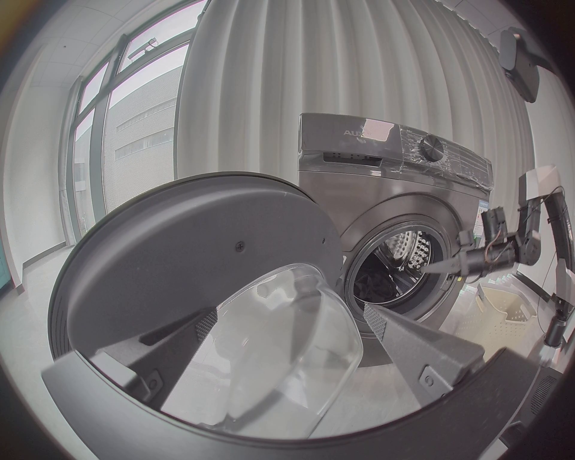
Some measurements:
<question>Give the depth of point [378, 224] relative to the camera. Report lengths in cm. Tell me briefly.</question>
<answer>Point [378, 224] sits 32 cm from the camera.</answer>
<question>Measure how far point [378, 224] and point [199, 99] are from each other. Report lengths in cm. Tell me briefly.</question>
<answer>The estimated distance from point [199, 99] to point [378, 224] is 99 cm.</answer>
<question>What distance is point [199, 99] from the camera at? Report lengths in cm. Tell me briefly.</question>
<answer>Point [199, 99] is at a depth of 60 cm.</answer>
